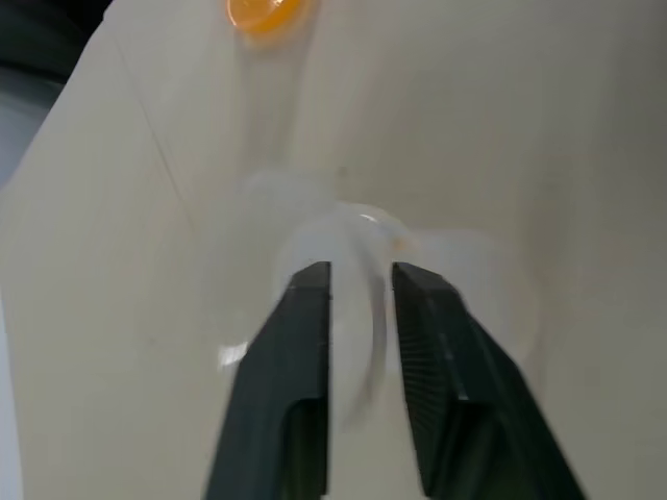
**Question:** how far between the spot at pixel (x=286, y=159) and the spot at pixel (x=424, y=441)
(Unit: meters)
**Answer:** 0.253 meters.

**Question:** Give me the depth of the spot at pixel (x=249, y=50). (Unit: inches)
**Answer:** 14.0 inches.

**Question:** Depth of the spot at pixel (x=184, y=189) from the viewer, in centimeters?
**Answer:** 36.8 centimeters.

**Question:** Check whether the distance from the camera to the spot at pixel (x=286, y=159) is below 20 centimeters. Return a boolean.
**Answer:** False

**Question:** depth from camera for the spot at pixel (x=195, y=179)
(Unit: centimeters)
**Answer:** 36.1 centimeters.

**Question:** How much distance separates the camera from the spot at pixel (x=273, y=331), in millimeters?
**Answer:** 69 millimeters.

